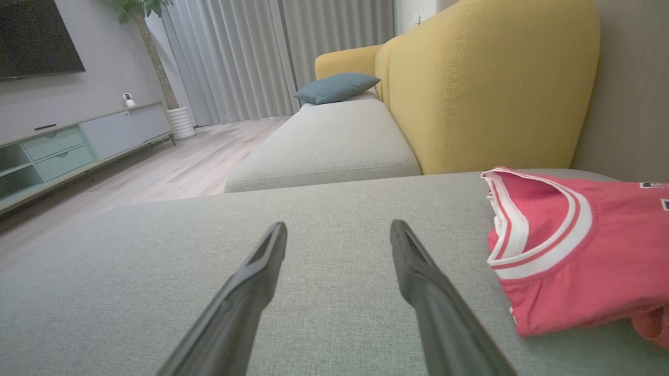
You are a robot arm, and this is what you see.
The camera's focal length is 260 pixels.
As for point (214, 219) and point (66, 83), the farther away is point (66, 83).
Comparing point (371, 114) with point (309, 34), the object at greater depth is point (309, 34).
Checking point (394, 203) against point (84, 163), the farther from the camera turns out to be point (84, 163).
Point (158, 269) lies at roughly 13 inches from the camera.
